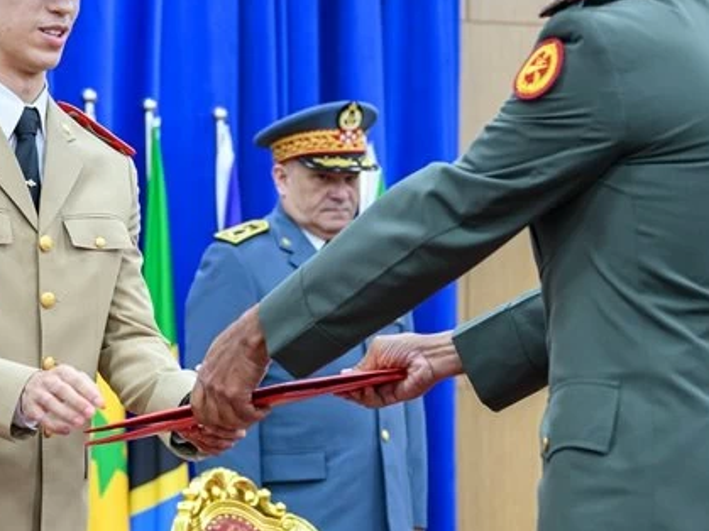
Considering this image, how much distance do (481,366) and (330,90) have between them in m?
4.34

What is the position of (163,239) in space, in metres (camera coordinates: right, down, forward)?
(-0.53, -0.07, 5.81)

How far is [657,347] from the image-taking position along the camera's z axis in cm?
210

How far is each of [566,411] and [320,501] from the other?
2.61 meters

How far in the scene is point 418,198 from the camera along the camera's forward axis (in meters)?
2.21

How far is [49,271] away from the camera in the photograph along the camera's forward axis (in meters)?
2.83

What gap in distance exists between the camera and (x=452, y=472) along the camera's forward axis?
6662mm

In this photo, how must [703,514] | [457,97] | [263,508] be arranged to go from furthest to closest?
[457,97] > [263,508] > [703,514]

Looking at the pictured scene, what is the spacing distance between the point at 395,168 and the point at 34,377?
13.8ft

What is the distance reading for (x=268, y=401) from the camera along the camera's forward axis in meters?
2.49

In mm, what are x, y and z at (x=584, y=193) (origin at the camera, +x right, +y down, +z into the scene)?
(237, -74, 2169)

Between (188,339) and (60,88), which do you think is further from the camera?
(60,88)

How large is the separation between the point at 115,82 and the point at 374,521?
183 centimetres

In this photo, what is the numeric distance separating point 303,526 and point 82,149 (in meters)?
1.51

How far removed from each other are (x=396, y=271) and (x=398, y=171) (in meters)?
4.57

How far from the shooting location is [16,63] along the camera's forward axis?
9.46ft

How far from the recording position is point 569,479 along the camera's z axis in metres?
2.12

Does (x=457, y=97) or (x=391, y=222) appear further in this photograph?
(x=457, y=97)

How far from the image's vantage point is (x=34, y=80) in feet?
9.60

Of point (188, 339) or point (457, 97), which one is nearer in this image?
point (188, 339)

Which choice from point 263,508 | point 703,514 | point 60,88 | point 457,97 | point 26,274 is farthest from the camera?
point 457,97

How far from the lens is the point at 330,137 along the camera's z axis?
16.0ft

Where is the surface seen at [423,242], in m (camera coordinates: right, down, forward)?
(0.07, -0.02, 2.19)
